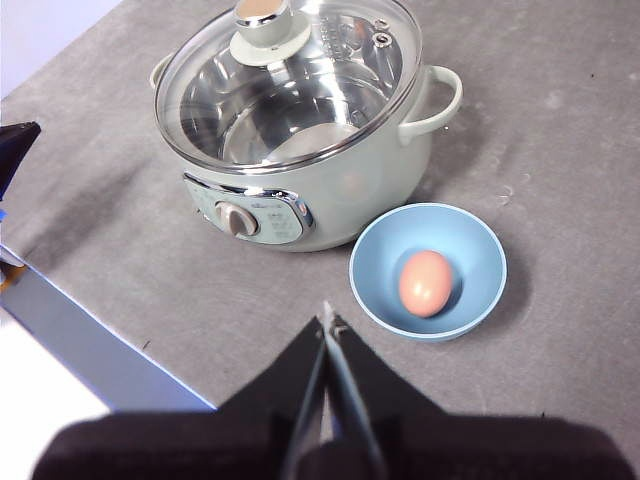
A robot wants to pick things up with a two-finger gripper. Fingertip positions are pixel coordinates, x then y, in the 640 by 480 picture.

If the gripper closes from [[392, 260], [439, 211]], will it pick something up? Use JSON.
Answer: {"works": false, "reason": "slips"}

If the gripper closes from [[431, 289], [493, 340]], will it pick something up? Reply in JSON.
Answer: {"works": true}

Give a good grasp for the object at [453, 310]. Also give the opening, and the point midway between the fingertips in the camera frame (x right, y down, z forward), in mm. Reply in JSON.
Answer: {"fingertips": [[433, 281], [515, 278]], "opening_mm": 65, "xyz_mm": [120, 34, 372]}

